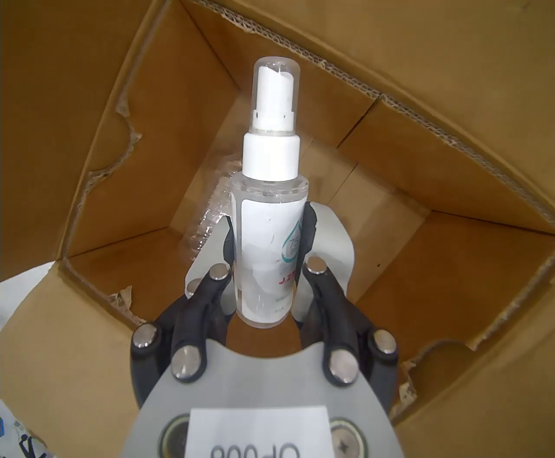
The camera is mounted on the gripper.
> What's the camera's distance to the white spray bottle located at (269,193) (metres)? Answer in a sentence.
Along the camera's viewing axis, the white spray bottle located at (269,193) is 0.098 metres out.
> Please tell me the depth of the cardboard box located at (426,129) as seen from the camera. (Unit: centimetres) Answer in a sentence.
The camera sees the cardboard box located at (426,129) at a depth of 11.3 centimetres.
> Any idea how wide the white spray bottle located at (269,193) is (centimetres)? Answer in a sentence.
The white spray bottle located at (269,193) is approximately 3.9 centimetres in width.
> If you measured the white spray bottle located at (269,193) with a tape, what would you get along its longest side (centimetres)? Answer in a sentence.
The longest measurement of the white spray bottle located at (269,193) is around 14.3 centimetres.
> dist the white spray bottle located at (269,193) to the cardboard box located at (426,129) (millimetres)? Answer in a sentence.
Taking depth into account, the white spray bottle located at (269,193) and the cardboard box located at (426,129) are 100 millimetres apart.
